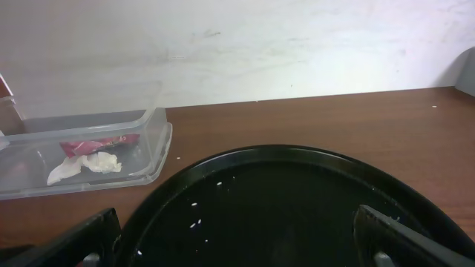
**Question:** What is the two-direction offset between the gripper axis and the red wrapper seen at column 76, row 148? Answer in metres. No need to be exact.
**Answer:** Go 0.26 metres to the left and 0.12 metres down.

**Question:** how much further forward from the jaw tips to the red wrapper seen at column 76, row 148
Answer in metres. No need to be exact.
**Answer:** 0.26 metres or so.

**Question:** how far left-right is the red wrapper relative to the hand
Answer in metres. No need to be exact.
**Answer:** I'd say 0.26 metres to the left.

